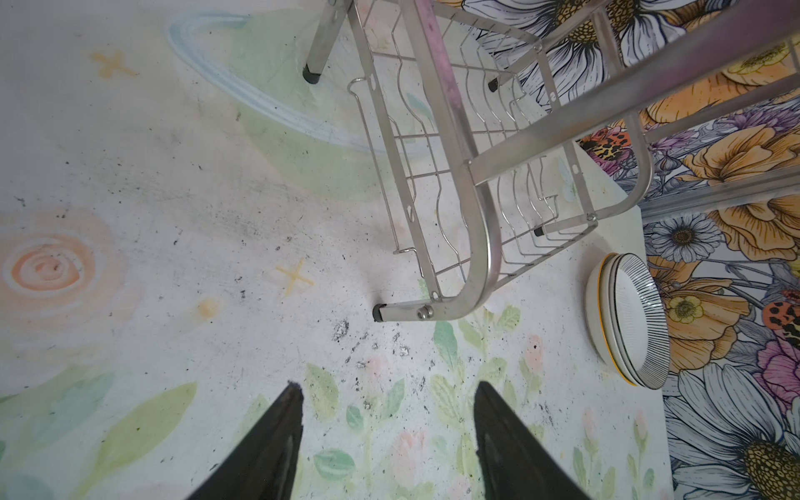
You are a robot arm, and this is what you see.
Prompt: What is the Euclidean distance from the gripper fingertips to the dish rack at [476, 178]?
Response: 102 millimetres

